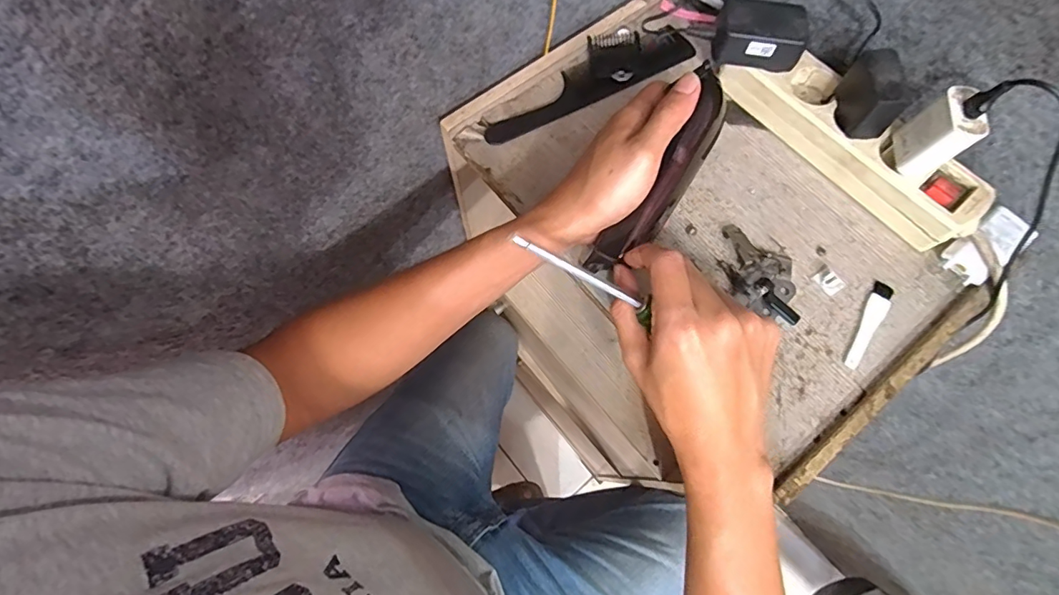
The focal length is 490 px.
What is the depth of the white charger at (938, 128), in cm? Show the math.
Opposite edges: (891, 155), (978, 91)
Real size ≈ 7.8 cm
Apparent size = sqrt((978 - 891)^2 + (155 - 91)^2) = 108 px
Distance = focal length * real size / apparent size = 490 * 7.8 / 108 = 35.4 cm
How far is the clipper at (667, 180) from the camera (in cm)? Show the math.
Opposite edges: (712, 66), (591, 271)
Real size ≈ 17.6 cm
Apparent size = sqrt((712 - 591)^2 + (271 - 66)^2) = 238 px
Distance = focal length * real size / apparent size = 490 * 17.6 / 238 = 36.2 cm
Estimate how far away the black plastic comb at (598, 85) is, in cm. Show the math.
Opposite edges: (483, 132), (686, 38)
Real size ≈ 20.6 cm
Apparent size = sqrt((686 - 483)^2 + (132 - 38)^2) = 224 px
Distance = focal length * real size / apparent size = 490 * 20.6 / 224 = 45.1 cm
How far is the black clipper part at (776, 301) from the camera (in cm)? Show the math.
Opposite edges: (780, 279), (791, 326)
Real size ≈ 3.7 cm
Apparent size = sqrt((791 - 780)^2 + (326 - 279)^2) = 48 px
Distance = focal length * real size / apparent size = 490 * 3.7 / 48 = 37.8 cm
